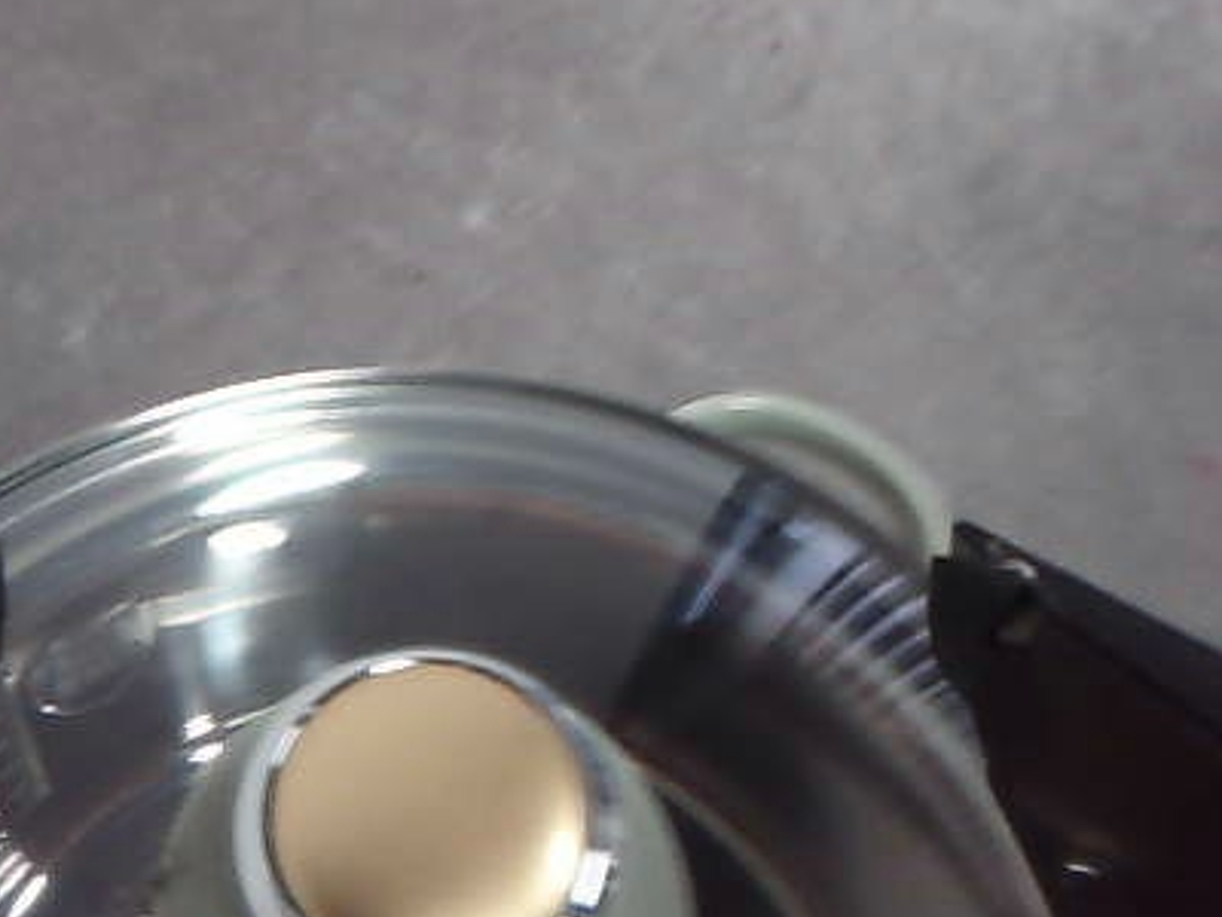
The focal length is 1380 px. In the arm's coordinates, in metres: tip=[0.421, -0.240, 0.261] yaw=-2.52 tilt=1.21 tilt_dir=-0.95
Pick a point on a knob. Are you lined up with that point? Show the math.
Knob: at (426, 820)
Going straight down, the gripper lands at: (466, 864)
Gap right in the picture ≈ -0.005 m
Gap up in the picture ≈ 0.006 m
Picture right, in the arm's axes = (cos(yaw), sin(yaw)) = (cos(-2.52), sin(-2.52)) = (-0.813, -0.582)
Picture up, in the arm's axes = (-sin(yaw), cos(yaw)) = (0.582, -0.813)
Move = gap right × picture right + gap up × picture up = -0.005 × (-0.813, -0.582) + 0.006 × (0.582, -0.813) = (0.008, -0.002) m
Target = tip + move = (0.421, -0.240) + (0.008, -0.002) = (0.429, -0.242) m
Distance to move = √(0.008² + (-0.002)²) = 0.008 m
Lined up (within 0.02 m)? 0.008 < 0.02, so yes
